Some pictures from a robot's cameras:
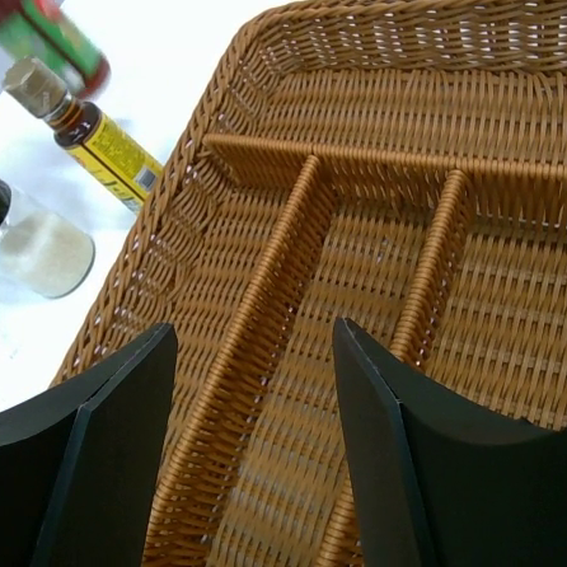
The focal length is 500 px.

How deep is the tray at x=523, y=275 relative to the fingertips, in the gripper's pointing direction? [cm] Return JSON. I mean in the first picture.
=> {"estimate_cm": 8.5}
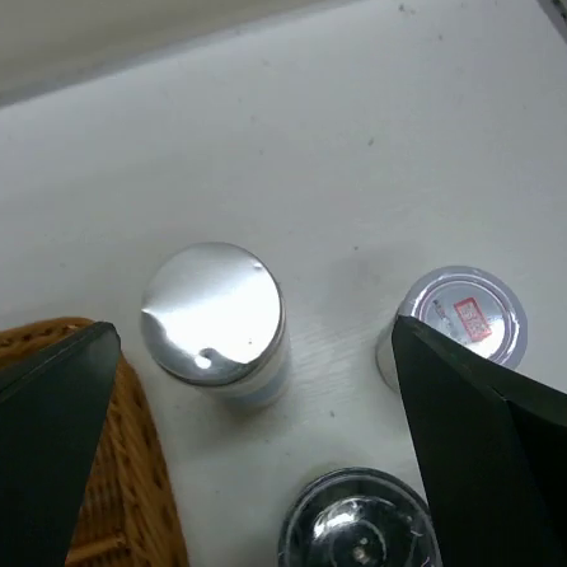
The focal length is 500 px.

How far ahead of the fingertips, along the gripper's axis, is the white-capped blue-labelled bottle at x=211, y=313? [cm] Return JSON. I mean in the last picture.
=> {"estimate_cm": 3.3}
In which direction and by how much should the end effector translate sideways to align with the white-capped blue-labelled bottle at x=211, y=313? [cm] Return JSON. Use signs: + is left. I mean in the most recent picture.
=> {"left_cm": 1.8}
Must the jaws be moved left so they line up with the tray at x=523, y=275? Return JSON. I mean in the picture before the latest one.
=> {"estimate": false}
